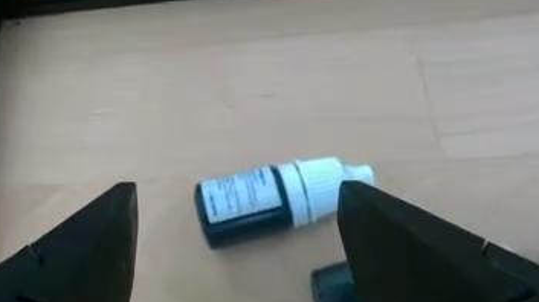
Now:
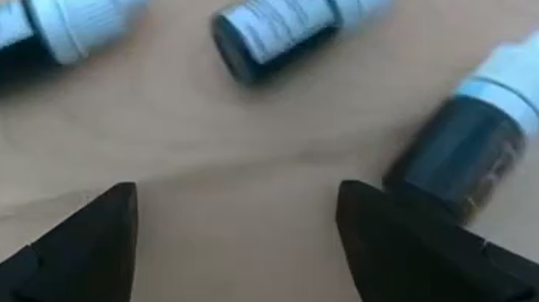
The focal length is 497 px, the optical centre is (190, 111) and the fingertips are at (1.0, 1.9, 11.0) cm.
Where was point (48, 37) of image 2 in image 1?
[292, 209]
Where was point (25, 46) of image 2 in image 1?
[273, 214]
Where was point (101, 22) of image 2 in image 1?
[334, 199]
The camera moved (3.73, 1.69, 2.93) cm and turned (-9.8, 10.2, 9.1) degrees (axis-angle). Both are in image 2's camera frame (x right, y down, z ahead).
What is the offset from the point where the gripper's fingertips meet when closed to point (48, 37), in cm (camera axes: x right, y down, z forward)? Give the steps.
Match in image 1: (292, 209)
Lens distortion: small
Corrected for the turn = (292, 209) rotated by (9.8, -10.2, -9.1) degrees = (208, 112)
Shift in x = 208 - 48 = 160 px
Pixels from centre = 208 - 190 = 18 px
Depth = (focal length * move right - pixels from centre * move ahead) / shift = (497 * 3.73 - 18 * 2.93) / 160 = (1853.81 - 52.74) / 160 = 1801.07 / 160 = 11.3 cm
Right of the camera = (x - centre x) * depth / focal length = (48 - 190) * 11.3 / 497 = -3.2 cm
Down from the camera = (y - centre y) * depth / focal length = (37 - 111) * 11.3 / 497 = -1.7 cm
Offset = (right, down, depth) - fingertips = (-3.2, -1.7, 11.3) - (1.0, 1.9, 11.0) = (-4.2, -3.6, 0.3) cm
Between the fingers? no
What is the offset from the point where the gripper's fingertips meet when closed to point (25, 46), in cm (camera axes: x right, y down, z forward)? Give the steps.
Match in image 1: (273, 214)
Lens distortion: small
Corrected for the turn = (273, 214) rotated by (9.8, -10.2, -9.1) degrees = (191, 120)
Shift in x = 191 - 25 = 166 px
Pixels from centre = 191 - 190 = 1 px
Depth = (focal length * move right - pixels from centre * move ahead) / shift = (497 * 3.73 - 1 * 2.93) / 166 = (1853.81 - 2.93) / 166 = 1850.88 / 166 = 11.1 cm
Right of the camera = (x - centre x) * depth / focal length = (25 - 190) * 11.1 / 497 = -3.7 cm
Down from the camera = (y - centre y) * depth / focal length = (46 - 111) * 11.1 / 497 = -1.5 cm
Offset = (right, down, depth) - fingertips = (-3.7, -1.5, 11.1) - (1.0, 1.9, 11.0) = (-4.7, -3.4, 0.1) cm
Between the fingers? no
